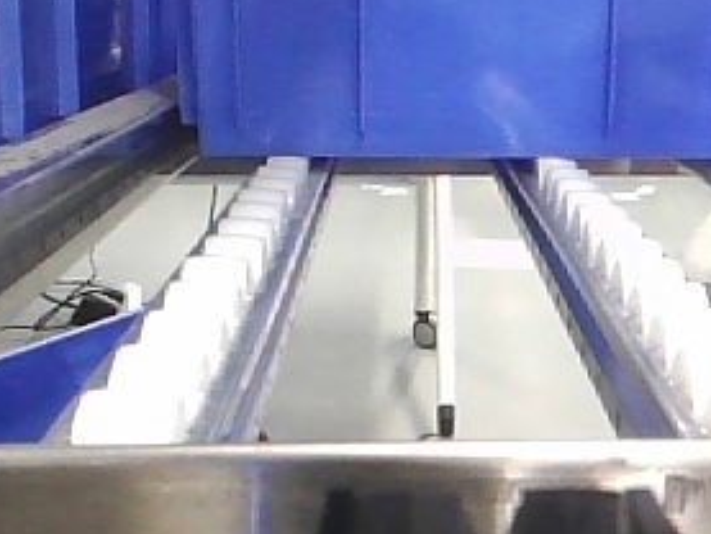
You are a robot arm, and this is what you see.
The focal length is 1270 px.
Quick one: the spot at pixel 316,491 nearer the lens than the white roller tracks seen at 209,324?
yes
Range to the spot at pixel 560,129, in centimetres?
I'd estimate 69.7 centimetres.
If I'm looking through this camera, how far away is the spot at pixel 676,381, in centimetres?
That's 34.5 centimetres.
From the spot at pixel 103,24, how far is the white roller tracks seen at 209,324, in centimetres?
47.7 centimetres
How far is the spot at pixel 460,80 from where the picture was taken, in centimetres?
I'd estimate 68.9 centimetres.
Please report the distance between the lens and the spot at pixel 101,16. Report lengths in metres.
0.807 metres.
